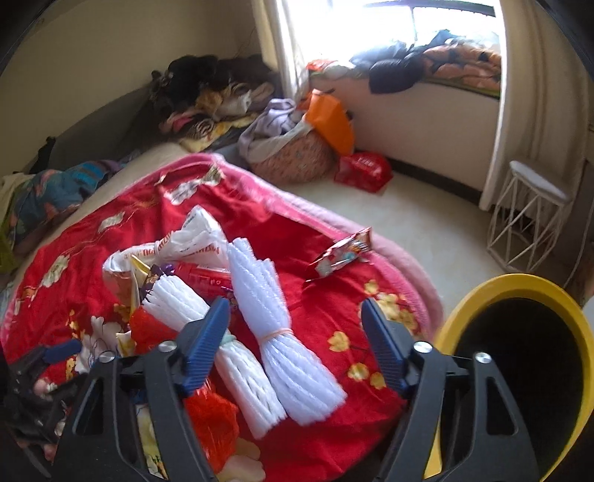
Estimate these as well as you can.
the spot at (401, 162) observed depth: 135.4 cm
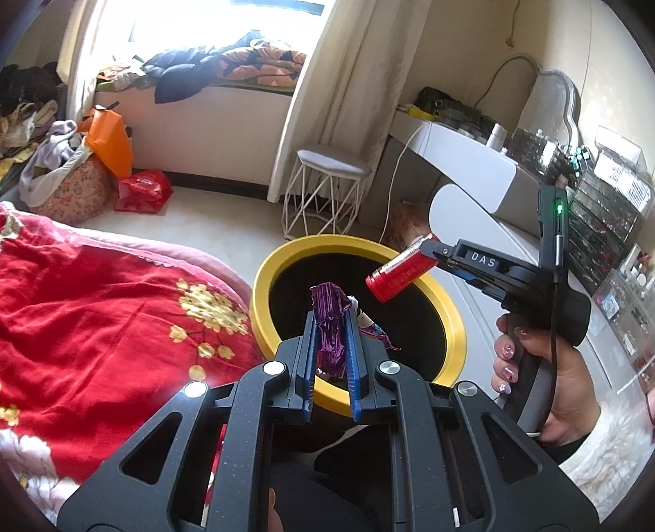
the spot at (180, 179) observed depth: 134.7 cm
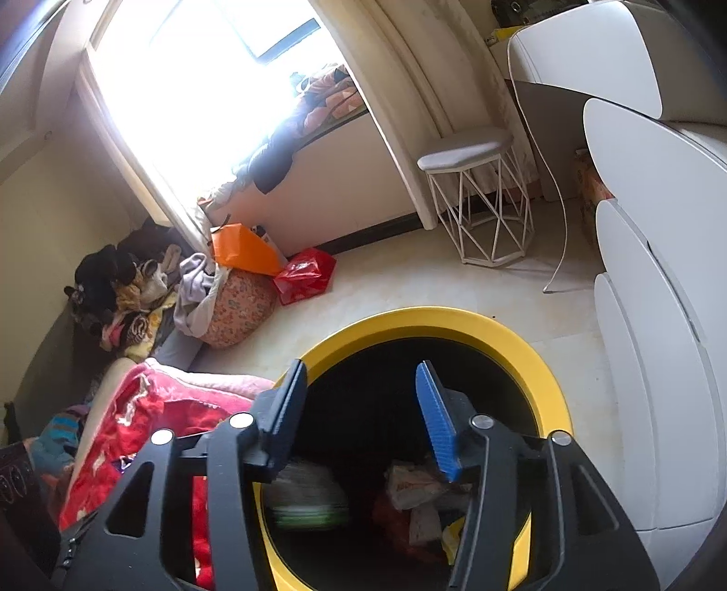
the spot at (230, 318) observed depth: 144.2 cm
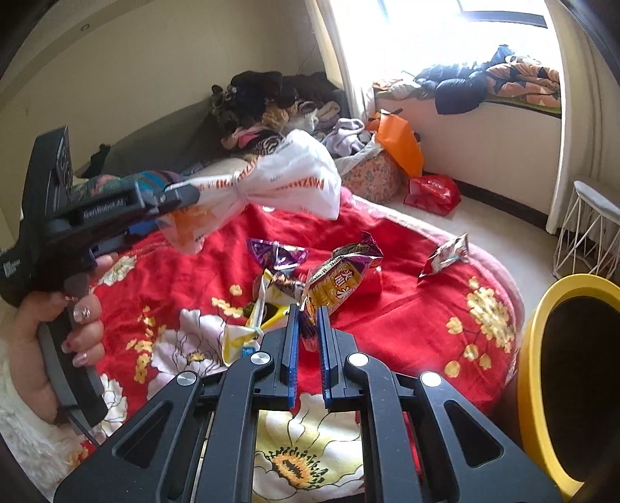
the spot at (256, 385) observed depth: 6.9 cm
